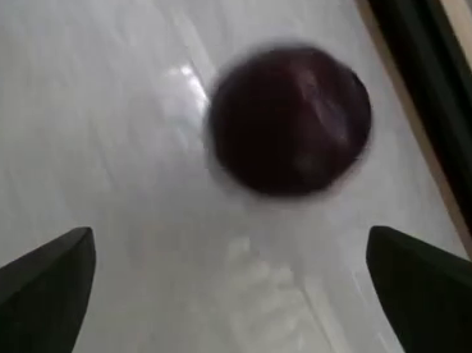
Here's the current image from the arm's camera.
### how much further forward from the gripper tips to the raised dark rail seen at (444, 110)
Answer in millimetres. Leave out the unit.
122

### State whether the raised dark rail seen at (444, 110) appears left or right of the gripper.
right

